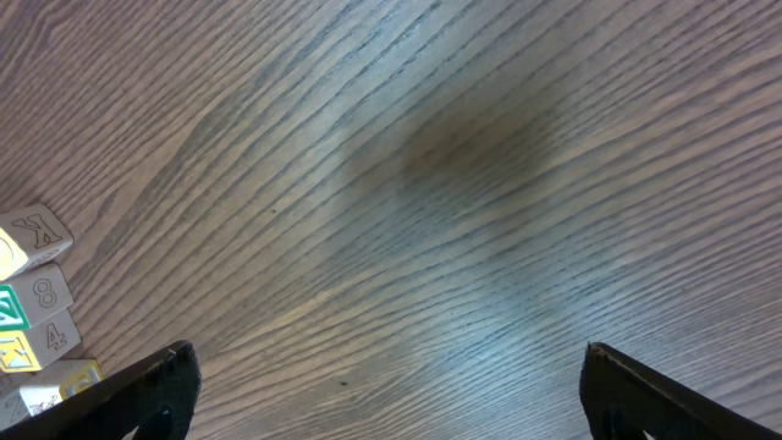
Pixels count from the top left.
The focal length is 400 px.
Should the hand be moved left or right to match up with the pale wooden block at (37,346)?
Left.
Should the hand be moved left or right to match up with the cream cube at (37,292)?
Left.
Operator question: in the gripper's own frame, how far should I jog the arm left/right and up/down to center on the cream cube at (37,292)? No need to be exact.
Left by 22 cm, down by 7 cm.
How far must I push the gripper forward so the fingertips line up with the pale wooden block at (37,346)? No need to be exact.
12 cm.
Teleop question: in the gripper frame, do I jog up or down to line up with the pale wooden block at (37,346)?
Down.
